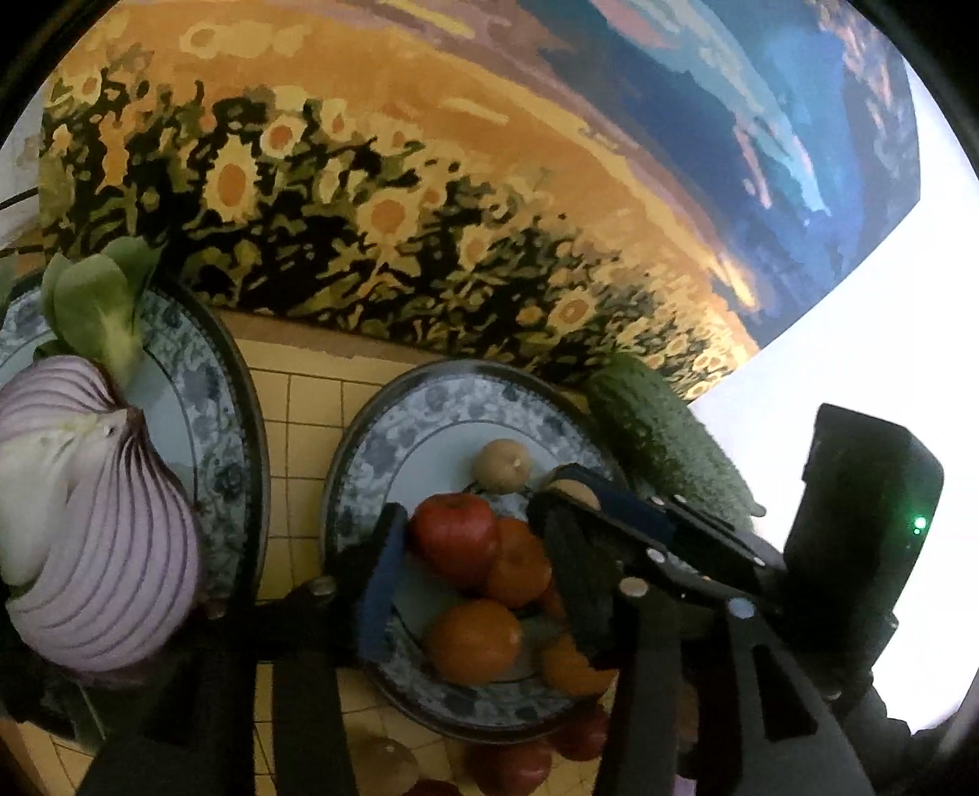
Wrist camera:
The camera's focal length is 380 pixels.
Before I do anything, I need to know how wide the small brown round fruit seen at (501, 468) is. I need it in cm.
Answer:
approximately 2.6 centimetres
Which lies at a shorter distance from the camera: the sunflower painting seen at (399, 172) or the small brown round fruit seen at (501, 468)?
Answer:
the sunflower painting
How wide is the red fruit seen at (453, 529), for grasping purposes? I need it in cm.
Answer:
approximately 2.7 centimetres
